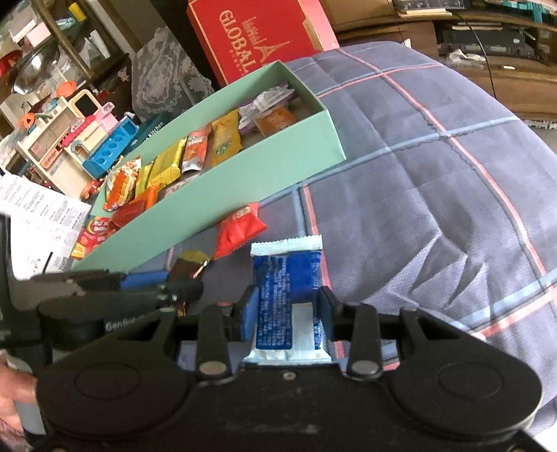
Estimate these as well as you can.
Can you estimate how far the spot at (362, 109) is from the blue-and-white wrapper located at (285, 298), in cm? 24.2 centimetres
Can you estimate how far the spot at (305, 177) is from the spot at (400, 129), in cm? 11.0 centimetres
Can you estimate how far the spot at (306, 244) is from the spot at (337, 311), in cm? 7.2 centimetres
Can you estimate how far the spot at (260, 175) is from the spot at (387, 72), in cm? 26.0 centimetres
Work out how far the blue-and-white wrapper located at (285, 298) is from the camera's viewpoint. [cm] 13.8 centimetres
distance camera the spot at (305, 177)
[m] 0.245 metres
